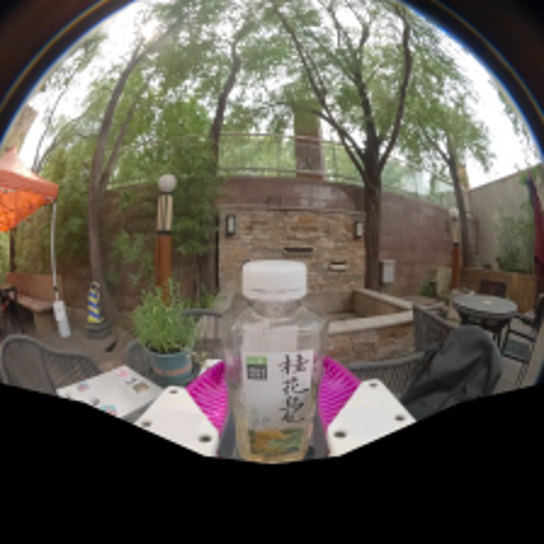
Distance of the surface at (382, 261) from the lens (meters)?
~3.23 meters

I'd like the distance from the camera to the brick wall at (304, 231). [meters]
~3.36 meters

Tell me how far into the scene the surface at (205, 231) sits, measured from the camera. [meters]
~2.79 meters

So how much further back is the surface at (353, 115) than the surface at (207, 100), then (meters)?
~0.39 meters

So how far away from us is the surface at (256, 161) in this picture (meters)?
~3.11 meters

Could you estimate how far the surface at (149, 229) is from the camera (meters)?
~2.51 meters

